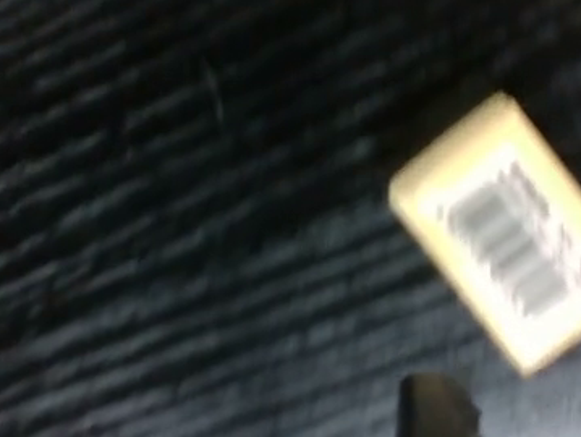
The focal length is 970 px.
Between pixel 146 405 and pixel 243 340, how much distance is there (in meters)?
0.020

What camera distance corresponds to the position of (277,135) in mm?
153

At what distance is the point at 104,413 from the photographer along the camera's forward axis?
0.535ft

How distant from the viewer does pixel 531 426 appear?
0.162 meters

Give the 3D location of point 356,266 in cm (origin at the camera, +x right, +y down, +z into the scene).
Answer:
(1.1, 0.8, 15.7)

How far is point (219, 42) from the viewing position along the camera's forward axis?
151mm

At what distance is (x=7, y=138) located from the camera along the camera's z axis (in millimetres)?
155

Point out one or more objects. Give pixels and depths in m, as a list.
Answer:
- eraser [515, 233]: 0.146 m

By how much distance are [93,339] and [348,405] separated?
0.043 m

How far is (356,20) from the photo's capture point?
0.150m

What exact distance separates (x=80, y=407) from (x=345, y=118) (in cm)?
6.5

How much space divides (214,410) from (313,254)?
1.23 inches

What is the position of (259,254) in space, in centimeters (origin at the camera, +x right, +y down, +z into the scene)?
(-0.5, 0.6, 15.7)

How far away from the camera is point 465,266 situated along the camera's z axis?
0.147 metres

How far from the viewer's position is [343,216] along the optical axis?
156mm
